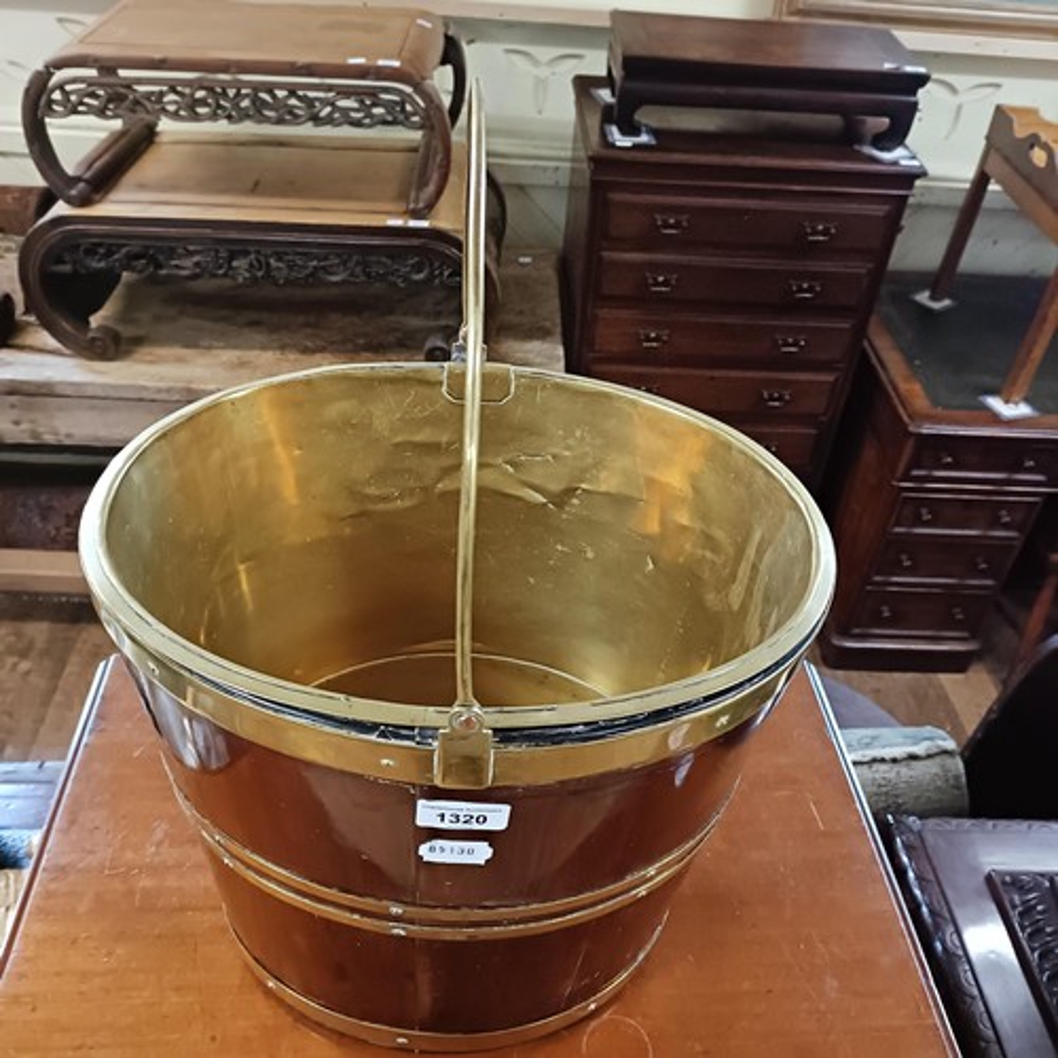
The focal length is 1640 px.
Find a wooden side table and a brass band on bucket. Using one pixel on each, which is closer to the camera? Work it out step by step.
Wooden side table: pixel (248, 227), depth ≈ 156.7 cm
Brass band on bucket: pixel (432, 915), depth ≈ 91.6 cm
Compare the depths: 91.6 < 156.7
Closer to the camera: brass band on bucket
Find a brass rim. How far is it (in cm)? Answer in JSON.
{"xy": [436, 720], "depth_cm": 83.2}
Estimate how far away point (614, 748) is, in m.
0.848
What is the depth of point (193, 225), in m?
1.561
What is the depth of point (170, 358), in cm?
167.4
